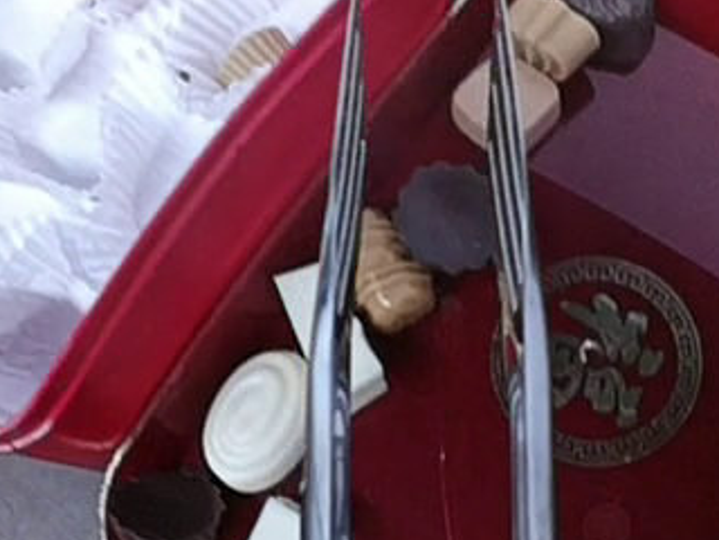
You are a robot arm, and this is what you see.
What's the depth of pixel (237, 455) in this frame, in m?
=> ~0.187 m.
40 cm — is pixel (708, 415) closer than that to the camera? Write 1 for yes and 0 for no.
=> 1
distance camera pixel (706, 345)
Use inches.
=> ~7.2 in.
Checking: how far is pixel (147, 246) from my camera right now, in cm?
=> ~16.4 cm.
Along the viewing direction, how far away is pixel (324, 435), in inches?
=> ~3.6 in.
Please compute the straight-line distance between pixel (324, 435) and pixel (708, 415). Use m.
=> ~0.127 m.
